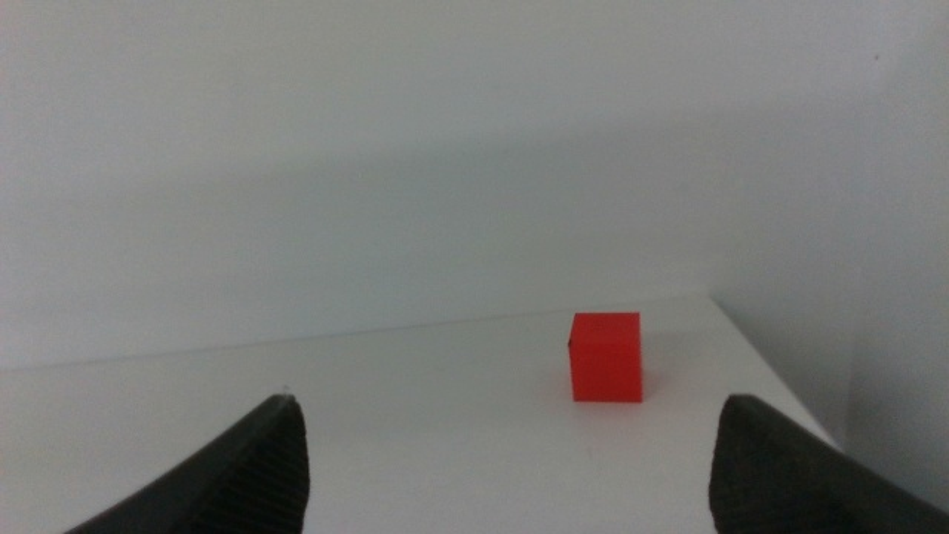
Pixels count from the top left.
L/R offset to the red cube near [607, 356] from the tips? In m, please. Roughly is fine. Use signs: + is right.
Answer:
0.09
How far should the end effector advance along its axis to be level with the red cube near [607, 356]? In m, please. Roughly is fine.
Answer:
0.33
